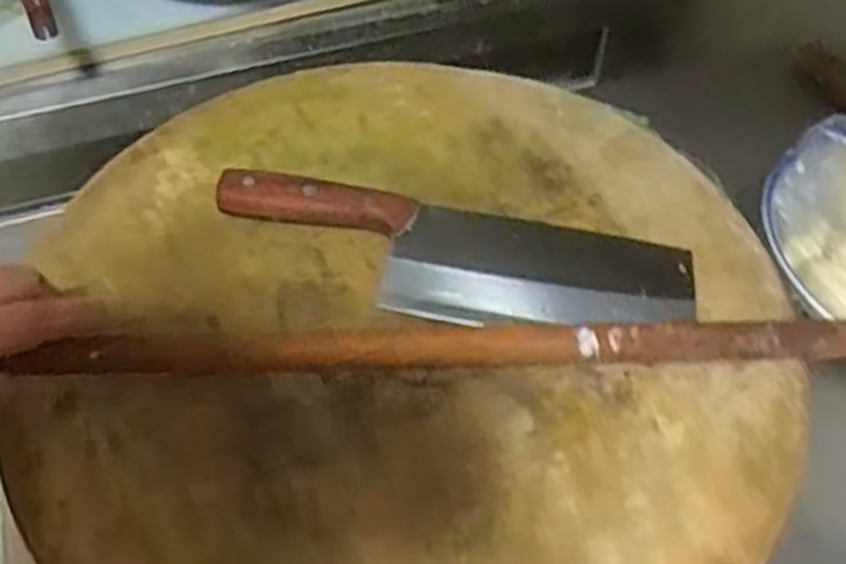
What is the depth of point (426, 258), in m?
0.548
